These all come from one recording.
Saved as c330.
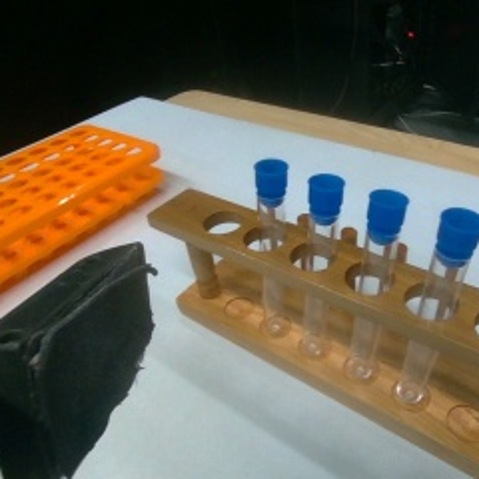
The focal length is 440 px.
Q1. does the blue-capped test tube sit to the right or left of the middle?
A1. right

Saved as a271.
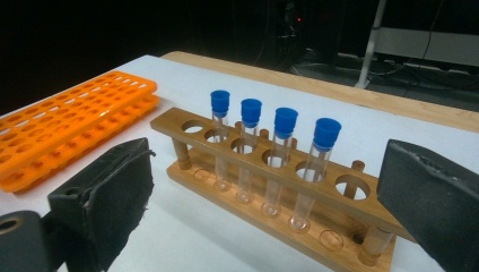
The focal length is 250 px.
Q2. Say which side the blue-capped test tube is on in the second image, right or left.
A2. right

